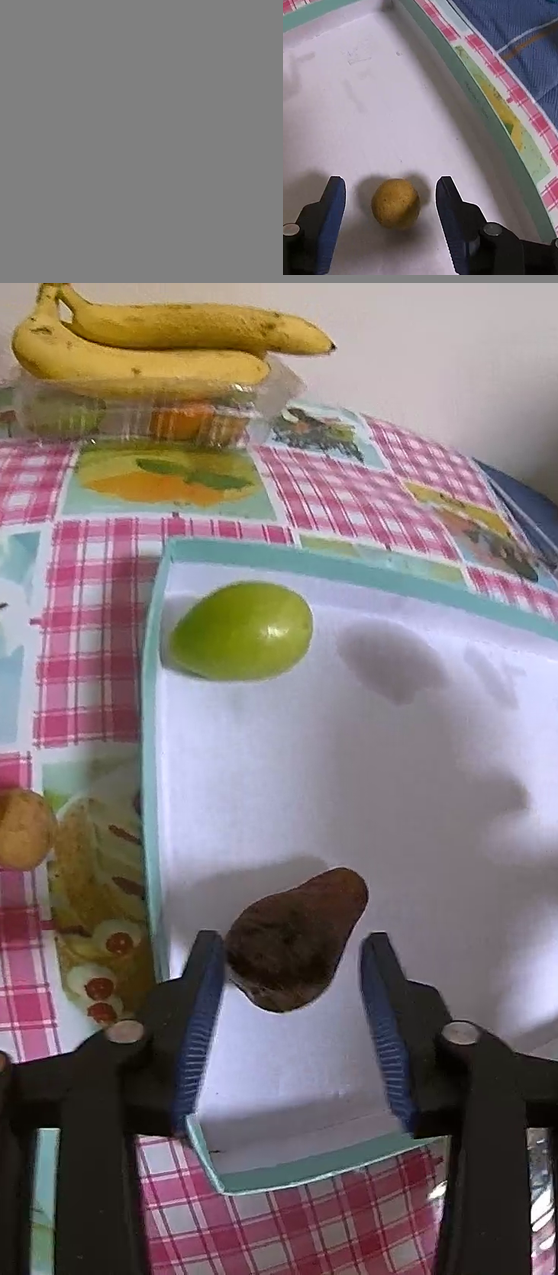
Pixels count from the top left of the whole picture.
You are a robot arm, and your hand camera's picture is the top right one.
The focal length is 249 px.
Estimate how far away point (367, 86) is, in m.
0.161
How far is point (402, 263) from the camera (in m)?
0.119
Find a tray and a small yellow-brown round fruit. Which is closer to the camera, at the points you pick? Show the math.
Tray: pixel (308, 124), depth ≈ 15.5 cm
Small yellow-brown round fruit: pixel (396, 204), depth ≈ 11.2 cm
Depths: 11.2 < 15.5
Answer: small yellow-brown round fruit
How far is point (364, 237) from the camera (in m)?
0.126
